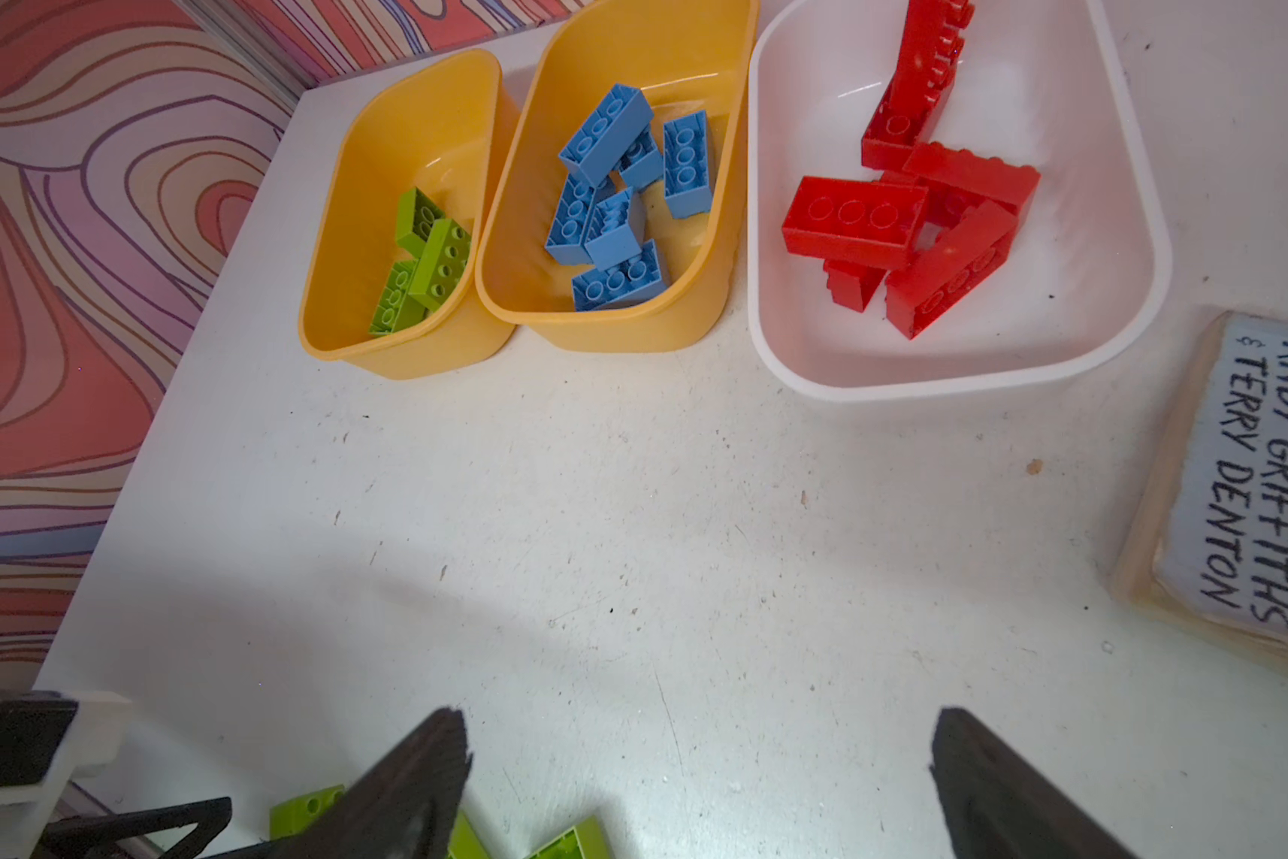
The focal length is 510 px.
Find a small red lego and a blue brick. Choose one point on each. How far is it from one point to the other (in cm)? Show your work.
Small red lego: pixel (849, 220), depth ≈ 25.4 cm
Blue brick: pixel (594, 152), depth ≈ 34.1 cm
Gap in the image plane ≈ 16.6 cm
Depth gap = 34.1 - 25.4 = 8.7 cm
Straight-line distance = √(gap in the image plane² + depth gap²) = √(16.6² + 8.7²) = 18.7 cm
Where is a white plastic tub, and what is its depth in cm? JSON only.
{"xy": [1039, 107], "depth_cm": 28.2}
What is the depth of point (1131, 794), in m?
0.198
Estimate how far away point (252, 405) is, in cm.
47.9
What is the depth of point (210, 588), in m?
0.424
